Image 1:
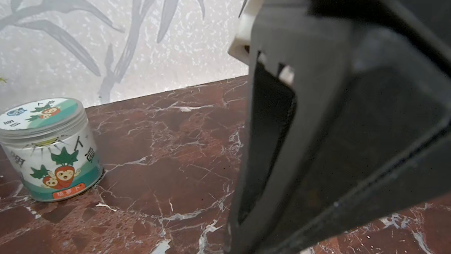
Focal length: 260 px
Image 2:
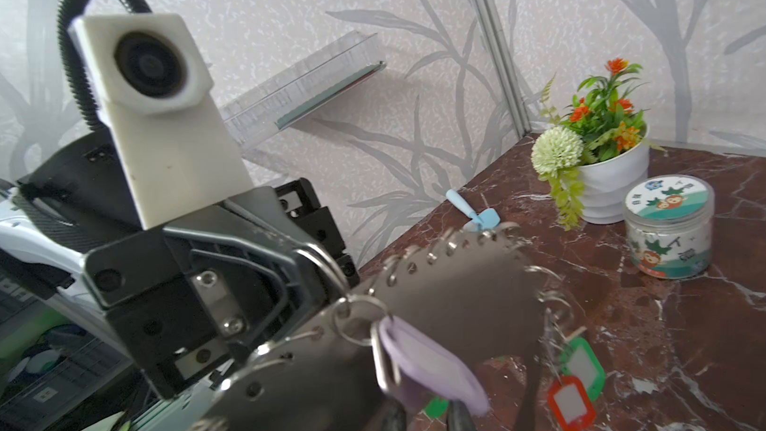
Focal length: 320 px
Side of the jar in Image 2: right.
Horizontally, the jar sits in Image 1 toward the left.
